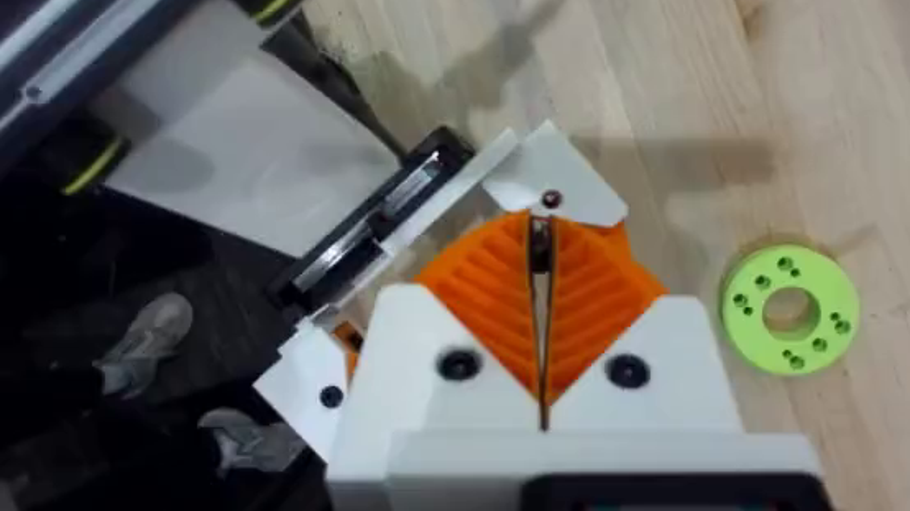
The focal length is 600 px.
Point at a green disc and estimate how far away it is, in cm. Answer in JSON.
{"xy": [790, 352], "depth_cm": 41.0}
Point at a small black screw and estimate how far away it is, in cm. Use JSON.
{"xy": [626, 368], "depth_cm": 13.5}
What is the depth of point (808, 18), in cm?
40.0
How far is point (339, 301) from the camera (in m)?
0.27
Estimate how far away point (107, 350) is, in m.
1.49
